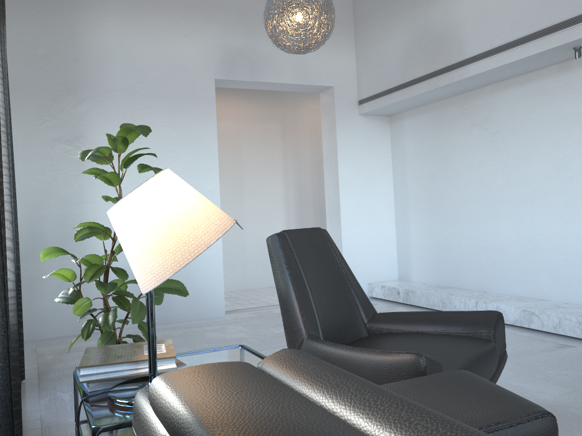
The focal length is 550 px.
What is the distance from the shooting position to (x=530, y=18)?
3722mm

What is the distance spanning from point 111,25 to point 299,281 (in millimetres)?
3463

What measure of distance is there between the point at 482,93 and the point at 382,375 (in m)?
3.58

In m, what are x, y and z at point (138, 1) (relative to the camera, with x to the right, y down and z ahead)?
(-1.33, -1.89, 4.72)

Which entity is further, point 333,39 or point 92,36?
point 333,39

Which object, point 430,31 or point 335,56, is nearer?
point 430,31

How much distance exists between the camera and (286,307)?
2.14 metres

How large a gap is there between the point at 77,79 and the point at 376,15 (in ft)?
9.34

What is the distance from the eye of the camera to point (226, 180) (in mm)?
6719

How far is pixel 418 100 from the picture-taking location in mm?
5064

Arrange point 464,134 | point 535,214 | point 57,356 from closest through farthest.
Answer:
point 57,356
point 535,214
point 464,134

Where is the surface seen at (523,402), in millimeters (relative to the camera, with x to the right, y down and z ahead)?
(547, 435, 1322)

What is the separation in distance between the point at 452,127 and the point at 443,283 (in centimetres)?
145

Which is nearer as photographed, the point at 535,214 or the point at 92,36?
the point at 535,214

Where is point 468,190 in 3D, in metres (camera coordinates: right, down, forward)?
(1.56, -0.25, 4.86)

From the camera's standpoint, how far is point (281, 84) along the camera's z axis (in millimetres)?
5340

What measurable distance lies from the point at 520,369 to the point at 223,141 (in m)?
4.61

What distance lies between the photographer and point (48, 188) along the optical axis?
4.39 m

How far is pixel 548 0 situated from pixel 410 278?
9.69 feet

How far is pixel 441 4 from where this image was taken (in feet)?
14.7

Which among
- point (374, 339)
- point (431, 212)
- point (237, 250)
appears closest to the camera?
point (374, 339)

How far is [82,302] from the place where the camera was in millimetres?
2354

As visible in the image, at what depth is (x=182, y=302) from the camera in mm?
4847
